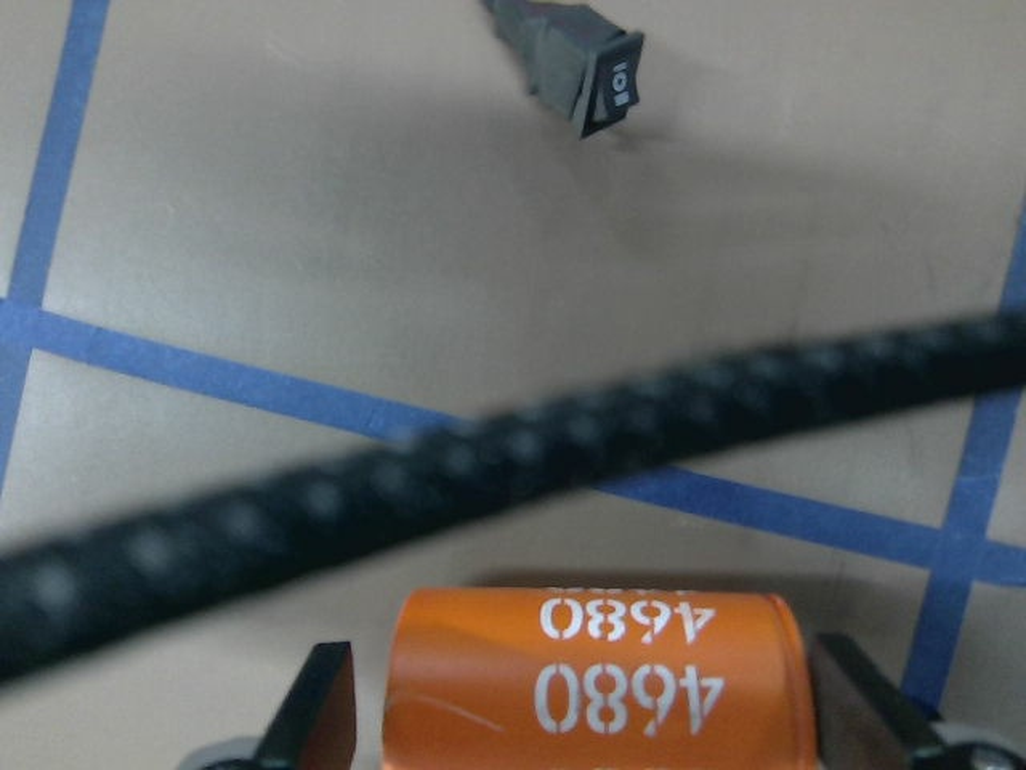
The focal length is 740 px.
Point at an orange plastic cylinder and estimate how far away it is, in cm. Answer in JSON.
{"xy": [510, 677], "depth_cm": 13.9}
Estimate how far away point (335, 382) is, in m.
0.187
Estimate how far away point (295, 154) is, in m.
0.187
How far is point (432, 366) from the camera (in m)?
0.185
